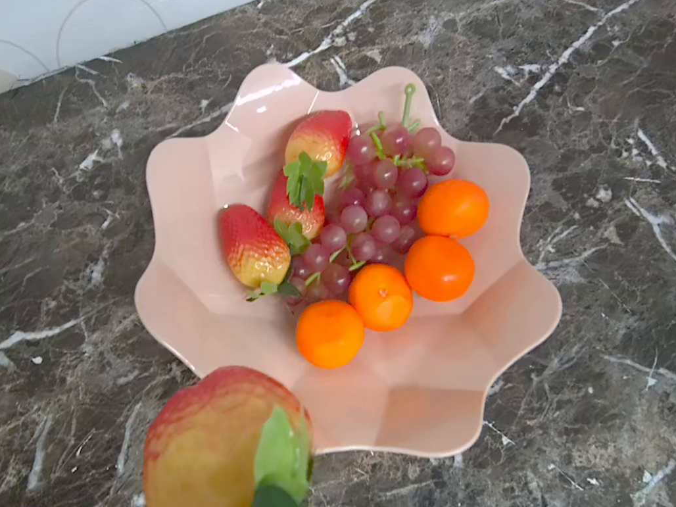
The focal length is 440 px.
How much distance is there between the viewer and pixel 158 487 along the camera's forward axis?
83 millimetres

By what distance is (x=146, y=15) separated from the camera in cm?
40.3

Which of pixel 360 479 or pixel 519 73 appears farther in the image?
pixel 519 73

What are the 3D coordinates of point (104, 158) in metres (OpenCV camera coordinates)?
(-0.187, -0.070, 0.339)

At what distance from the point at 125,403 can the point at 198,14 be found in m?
0.340

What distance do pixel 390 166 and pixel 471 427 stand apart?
158 mm

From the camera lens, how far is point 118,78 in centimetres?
37.5

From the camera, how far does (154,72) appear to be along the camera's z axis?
0.383 m

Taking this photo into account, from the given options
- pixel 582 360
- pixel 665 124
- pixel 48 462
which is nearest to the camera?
pixel 48 462

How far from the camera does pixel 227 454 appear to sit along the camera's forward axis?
84 millimetres

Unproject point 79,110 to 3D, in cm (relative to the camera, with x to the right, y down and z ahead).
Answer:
(-21.5, -11.0, 35.5)

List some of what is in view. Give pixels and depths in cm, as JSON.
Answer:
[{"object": "pink fruit bowl", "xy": [402, 390], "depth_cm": 27.2}, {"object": "strawberry", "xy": [215, 459], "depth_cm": 8.3}]

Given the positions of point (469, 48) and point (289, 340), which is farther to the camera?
point (469, 48)

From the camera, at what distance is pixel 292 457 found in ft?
0.277

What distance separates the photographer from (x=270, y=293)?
27.4 centimetres

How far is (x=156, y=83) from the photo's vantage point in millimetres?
379

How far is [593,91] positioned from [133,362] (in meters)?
0.452

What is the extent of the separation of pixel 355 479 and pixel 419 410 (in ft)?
0.209
